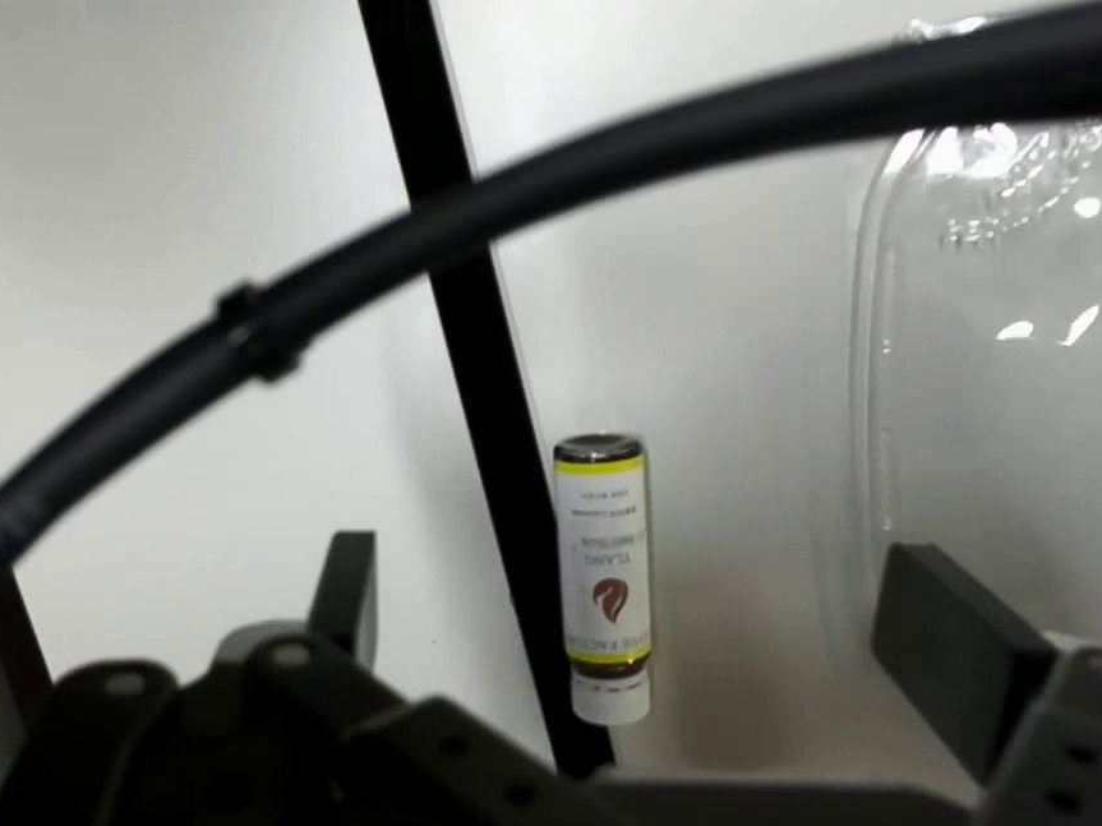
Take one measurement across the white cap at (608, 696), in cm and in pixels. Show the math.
Actual size ≈ 2.1 cm
Edges: (572, 700), (649, 693)
Size in pixels = sqrt((649 - 572)^2 + (700 - 693)^2) = 77 px
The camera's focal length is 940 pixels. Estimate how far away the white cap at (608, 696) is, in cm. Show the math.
Depth = focal length * actual size / size in pixels = 940 * 2.1 / 77 = 25.6 cm
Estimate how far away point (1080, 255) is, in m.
0.235
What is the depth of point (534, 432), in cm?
26.6
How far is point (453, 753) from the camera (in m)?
0.091
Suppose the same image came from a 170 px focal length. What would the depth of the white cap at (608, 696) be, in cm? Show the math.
Depth = focal length * actual size / size in pixels = 170 * 2.1 / 77 = 4.6 cm
